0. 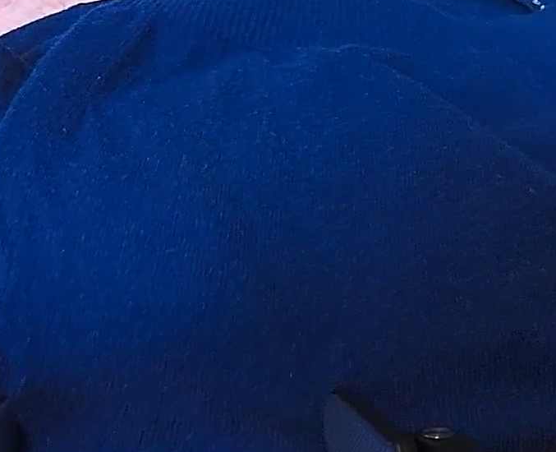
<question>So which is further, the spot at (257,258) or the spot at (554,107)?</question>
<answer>The spot at (554,107)</answer>
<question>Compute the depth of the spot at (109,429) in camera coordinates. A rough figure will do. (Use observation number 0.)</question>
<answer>14 cm</answer>
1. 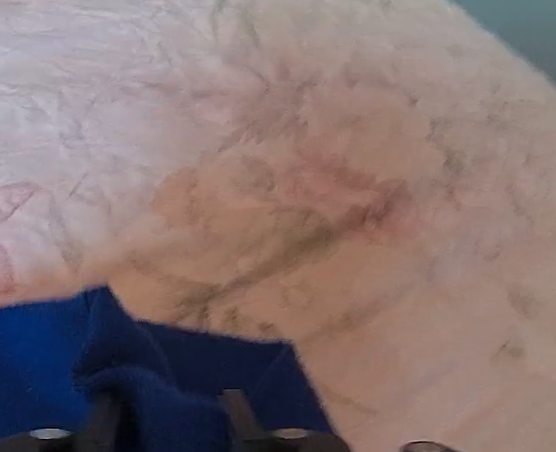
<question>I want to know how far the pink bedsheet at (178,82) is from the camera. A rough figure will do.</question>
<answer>36 cm</answer>
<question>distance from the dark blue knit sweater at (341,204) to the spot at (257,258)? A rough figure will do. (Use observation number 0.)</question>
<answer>3 cm</answer>
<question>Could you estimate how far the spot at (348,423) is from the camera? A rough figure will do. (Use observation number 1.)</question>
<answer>22 cm</answer>
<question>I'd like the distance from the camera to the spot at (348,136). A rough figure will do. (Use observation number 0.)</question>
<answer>21 cm</answer>
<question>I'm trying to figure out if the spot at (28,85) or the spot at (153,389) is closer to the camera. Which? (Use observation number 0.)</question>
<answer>The spot at (153,389)</answer>
